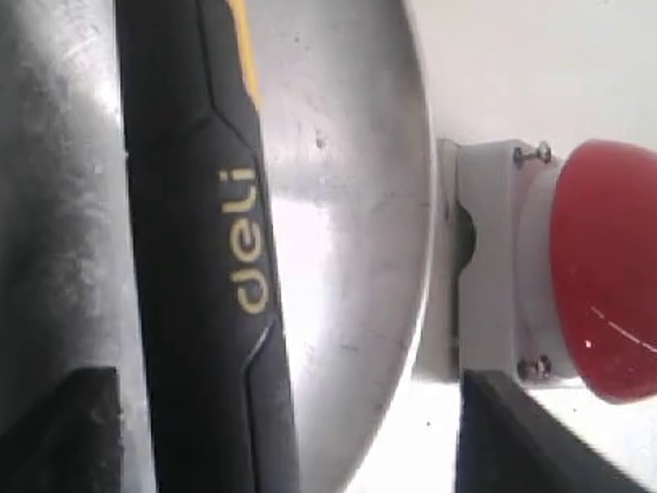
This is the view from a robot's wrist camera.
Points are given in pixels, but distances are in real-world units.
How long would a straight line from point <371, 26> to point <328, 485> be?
0.125 meters.
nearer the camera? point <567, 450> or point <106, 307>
Point <567, 450>.
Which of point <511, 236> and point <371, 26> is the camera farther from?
Point <511, 236>.
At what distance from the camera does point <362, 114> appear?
0.227 meters.
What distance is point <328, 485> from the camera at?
0.198 meters.
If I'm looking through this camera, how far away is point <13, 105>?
0.147 meters.
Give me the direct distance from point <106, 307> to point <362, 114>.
0.099 meters.
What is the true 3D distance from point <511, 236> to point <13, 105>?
0.170 meters.
